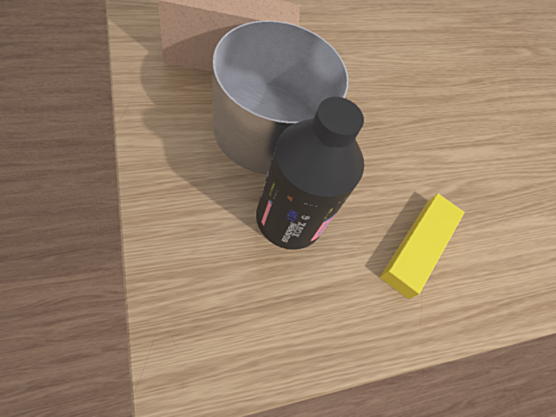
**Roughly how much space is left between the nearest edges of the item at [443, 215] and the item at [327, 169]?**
66 mm

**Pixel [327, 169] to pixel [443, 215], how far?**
181 mm

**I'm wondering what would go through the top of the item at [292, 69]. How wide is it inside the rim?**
117 mm

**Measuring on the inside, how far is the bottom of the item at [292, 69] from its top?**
78 mm

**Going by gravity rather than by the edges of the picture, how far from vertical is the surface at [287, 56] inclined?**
2 degrees

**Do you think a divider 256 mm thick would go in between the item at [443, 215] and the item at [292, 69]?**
no

